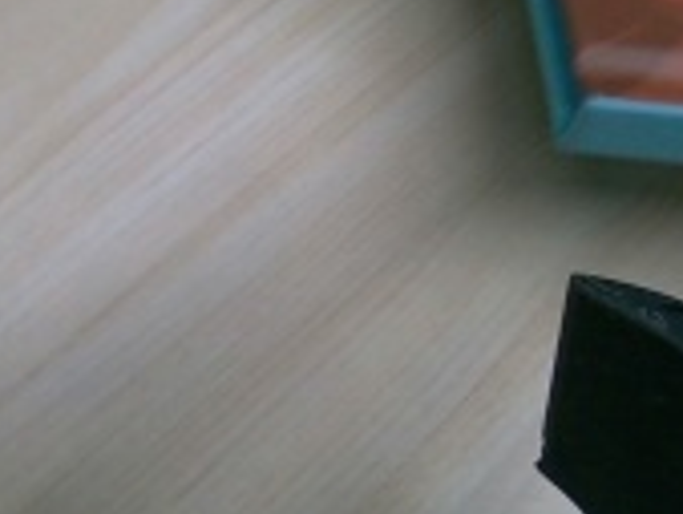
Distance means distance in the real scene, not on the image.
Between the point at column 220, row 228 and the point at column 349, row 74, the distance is 4.3 centimetres.
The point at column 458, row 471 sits 13.1 centimetres from the camera.
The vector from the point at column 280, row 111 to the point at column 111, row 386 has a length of 6.0 centimetres.
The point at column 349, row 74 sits 16.6 centimetres from the camera.
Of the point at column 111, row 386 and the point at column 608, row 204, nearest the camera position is the point at column 111, row 386.
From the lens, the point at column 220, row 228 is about 14.3 centimetres away.
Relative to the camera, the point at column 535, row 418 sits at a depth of 13.8 centimetres.
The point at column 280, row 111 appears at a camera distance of 15.8 centimetres.
